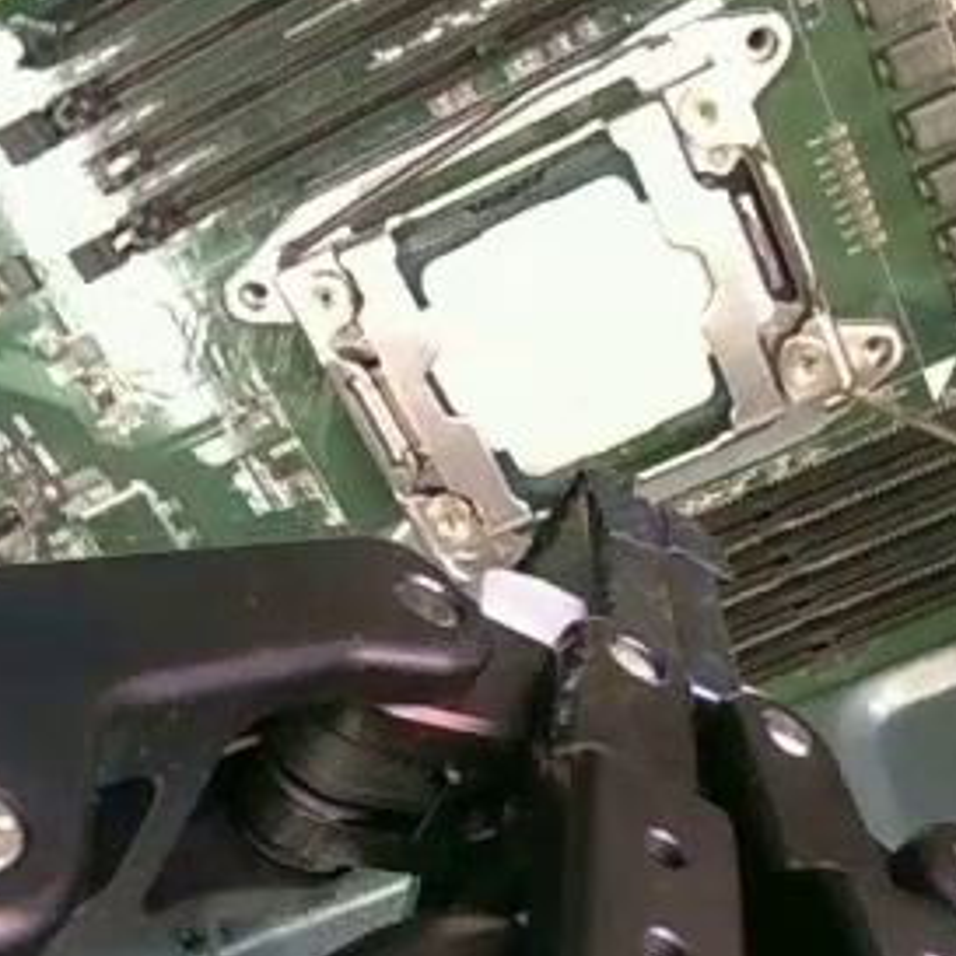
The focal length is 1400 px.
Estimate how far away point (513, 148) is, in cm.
22.7
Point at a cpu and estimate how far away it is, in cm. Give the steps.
Pixel: (569, 316)
Edge pixels: (443, 388), (701, 269)
Size in the image = sqrt((701 - 443)^2 + (388 - 269)^2) = 284 px
Actual size: about 4.8 cm
Depth = focal length * actual size / size in the image = 1400 * 4.8 / 284 = 23.7 cm
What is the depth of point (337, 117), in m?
0.224
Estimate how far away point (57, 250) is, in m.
0.238
